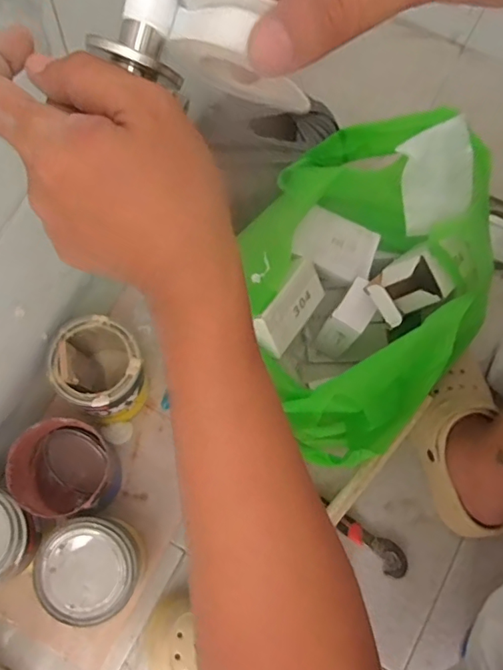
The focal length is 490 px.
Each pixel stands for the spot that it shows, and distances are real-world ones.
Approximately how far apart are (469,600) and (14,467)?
576 millimetres

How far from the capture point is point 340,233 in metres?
0.606

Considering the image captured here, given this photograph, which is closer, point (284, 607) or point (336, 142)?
point (284, 607)

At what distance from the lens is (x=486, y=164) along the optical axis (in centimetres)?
60.4

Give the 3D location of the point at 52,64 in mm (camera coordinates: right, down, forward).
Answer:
(-92, -121, 234)

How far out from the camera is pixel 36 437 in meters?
0.519

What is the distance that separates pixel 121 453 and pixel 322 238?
0.364 metres

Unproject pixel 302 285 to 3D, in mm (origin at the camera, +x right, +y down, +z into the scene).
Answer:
(53, -51, 576)

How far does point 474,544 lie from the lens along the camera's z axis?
2.123 ft

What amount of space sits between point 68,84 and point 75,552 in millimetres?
415

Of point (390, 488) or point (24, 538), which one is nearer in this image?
point (24, 538)

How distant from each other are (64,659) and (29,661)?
0.042 m

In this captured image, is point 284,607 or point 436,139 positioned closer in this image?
point 284,607

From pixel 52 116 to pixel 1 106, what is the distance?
0.023 m

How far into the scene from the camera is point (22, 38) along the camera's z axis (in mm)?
238

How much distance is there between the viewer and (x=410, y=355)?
51.3cm

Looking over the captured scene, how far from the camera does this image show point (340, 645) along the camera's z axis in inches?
8.64

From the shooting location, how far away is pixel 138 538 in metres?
0.579

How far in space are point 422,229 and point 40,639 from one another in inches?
25.97

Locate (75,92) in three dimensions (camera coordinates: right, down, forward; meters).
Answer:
(-0.078, -0.104, 0.225)

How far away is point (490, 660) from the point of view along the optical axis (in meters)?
0.362

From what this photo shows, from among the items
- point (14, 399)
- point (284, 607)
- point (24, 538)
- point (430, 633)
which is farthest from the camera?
point (430, 633)

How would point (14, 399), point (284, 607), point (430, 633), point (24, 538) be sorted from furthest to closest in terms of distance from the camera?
point (430, 633), point (14, 399), point (24, 538), point (284, 607)
